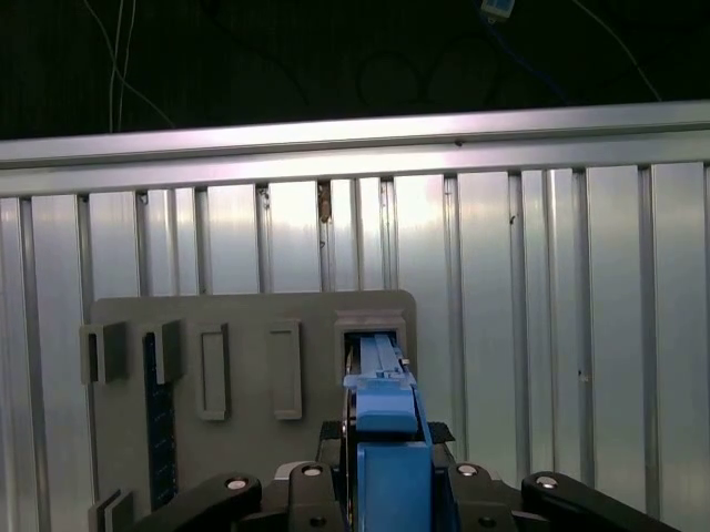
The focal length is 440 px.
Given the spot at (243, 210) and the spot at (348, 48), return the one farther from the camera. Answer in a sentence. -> Of the spot at (243, 210) and the spot at (348, 48), the more remote from the camera is the spot at (348, 48).
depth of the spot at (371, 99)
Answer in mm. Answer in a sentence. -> The camera sees the spot at (371, 99) at a depth of 1108mm.
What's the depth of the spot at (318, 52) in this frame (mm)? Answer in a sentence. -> The camera is separated from the spot at (318, 52) by 1110mm.
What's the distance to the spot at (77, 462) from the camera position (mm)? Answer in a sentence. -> Looking through the camera, the spot at (77, 462) is about 290mm away.
